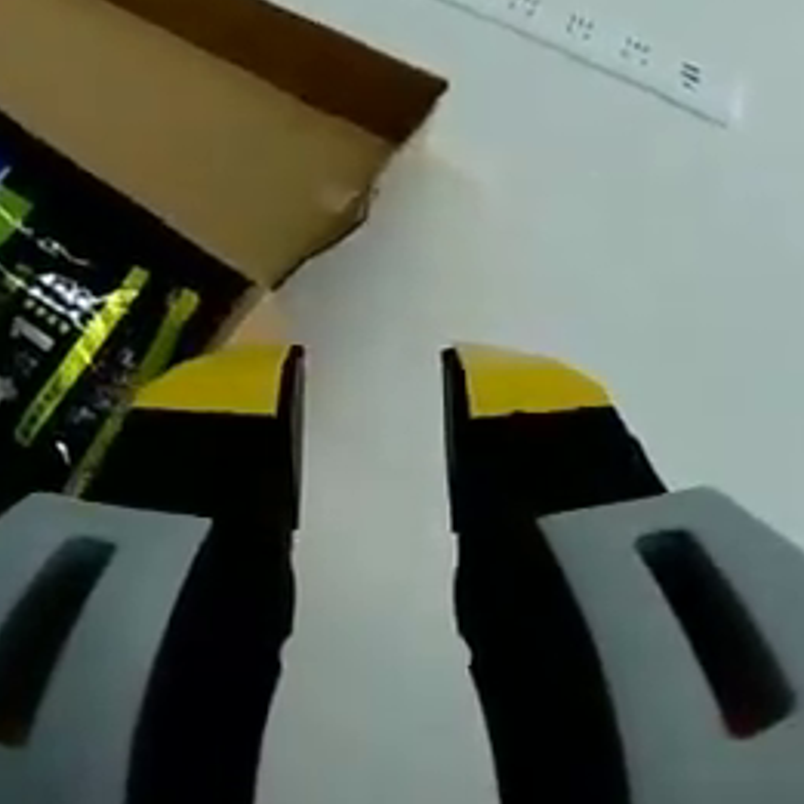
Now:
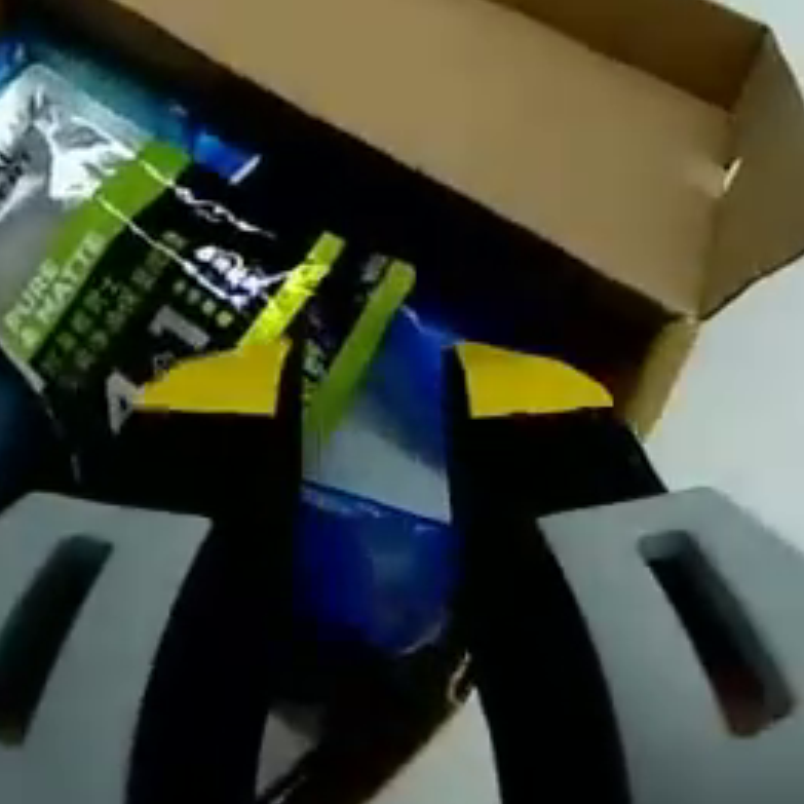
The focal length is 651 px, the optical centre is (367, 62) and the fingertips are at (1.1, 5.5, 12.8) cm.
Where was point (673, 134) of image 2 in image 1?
[334, 167]
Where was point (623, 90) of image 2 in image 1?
[300, 131]
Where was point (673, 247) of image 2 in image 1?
[279, 247]
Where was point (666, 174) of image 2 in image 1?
[305, 194]
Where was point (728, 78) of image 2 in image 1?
[401, 122]
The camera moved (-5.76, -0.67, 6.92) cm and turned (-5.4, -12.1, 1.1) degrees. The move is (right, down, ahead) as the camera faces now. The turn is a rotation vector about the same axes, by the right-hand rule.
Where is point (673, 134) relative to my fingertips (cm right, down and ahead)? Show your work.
In image 1: (334, 167)
Lens distortion: too large to triangulate
Depth ≈ 20.2 cm
Right of the camera ≈ 10.3 cm
Down from the camera ≈ 2.4 cm
From the fingertips = (right, down, depth) − fingertips = (10.3, 2.4, 20.2) − (1.1, 5.5, 12.8) = (9.2, -3.1, 7.4) cm
Would closing now pinch that exact spot? no
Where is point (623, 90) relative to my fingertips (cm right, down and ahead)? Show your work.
In image 1: (300, 131)
Lens distortion: too large to triangulate
Depth ≈ 23.0 cm
Right of the camera ≈ 9.6 cm
Down from the camera ≈ 1.1 cm
From the fingertips = (right, down, depth) − fingertips = (9.6, 1.1, 23.0) − (1.1, 5.5, 12.8) = (8.5, -4.4, 10.2) cm
Would closing now pinch that exact spot? no
